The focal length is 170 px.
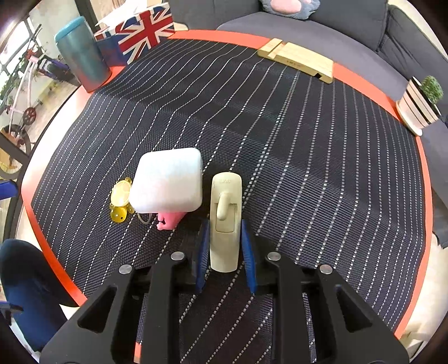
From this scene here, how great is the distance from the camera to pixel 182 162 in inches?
5.22

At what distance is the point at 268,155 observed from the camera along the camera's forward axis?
14.8cm

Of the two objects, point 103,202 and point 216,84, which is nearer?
point 103,202

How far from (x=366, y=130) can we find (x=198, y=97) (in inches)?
8.98

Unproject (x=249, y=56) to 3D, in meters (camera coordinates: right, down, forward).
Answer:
(0.042, -0.205, 0.226)

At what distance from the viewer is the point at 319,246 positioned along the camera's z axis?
0.402 feet

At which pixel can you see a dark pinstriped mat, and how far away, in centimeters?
(294, 134), 16.3 centimeters

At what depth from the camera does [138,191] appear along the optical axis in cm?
12.2

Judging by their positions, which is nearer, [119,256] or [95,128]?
[119,256]

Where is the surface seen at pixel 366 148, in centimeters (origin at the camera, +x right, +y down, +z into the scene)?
(17.6, -4.0, 15.6)

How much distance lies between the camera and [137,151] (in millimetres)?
162

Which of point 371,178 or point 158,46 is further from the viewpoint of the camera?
point 158,46

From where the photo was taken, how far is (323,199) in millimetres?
135

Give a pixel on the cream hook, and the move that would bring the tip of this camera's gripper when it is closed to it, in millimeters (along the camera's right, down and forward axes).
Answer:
(225, 218), offset (0, -11, -11)

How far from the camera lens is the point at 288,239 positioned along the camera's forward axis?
0.127 metres

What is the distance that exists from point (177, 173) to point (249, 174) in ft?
0.196

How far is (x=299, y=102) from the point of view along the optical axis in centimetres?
18.2

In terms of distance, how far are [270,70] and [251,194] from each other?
0.192 metres

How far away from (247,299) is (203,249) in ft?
0.220

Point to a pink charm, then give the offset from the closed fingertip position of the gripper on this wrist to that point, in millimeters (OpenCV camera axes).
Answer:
(167,221), offset (-43, -7, -6)
